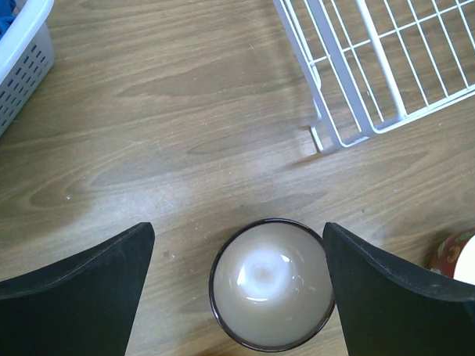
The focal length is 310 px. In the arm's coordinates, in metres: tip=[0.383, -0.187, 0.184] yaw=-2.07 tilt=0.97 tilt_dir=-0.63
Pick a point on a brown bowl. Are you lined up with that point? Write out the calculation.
Brown bowl: pixel (268, 286)
Where the gripper would land if lowered vertically: (214, 223)
Error right in the picture ~ 0.055 m
Error up in the picture ~ -0.065 m
Picture right, in the arm's axes = (cos(yaw), sin(yaw)) = (cos(-2.07), sin(-2.07)) = (-0.479, -0.878)
Picture up, in the arm's axes = (-sin(yaw), cos(yaw)) = (0.878, -0.479)
Move = error right * picture right + error up * picture up = 0.055 * (-0.479, -0.878) + (-0.065) * (0.878, -0.479) = (-0.083, -0.017) m
Goal = tip + move = (0.383, -0.187) + (-0.083, -0.017) = (0.300, -0.204) m
Length of the move = sqrt((-0.083)**2 + (-0.017)**2) = 0.085 m
Lined up (within 0.02 m)? 0.085 >= 0.02, so no
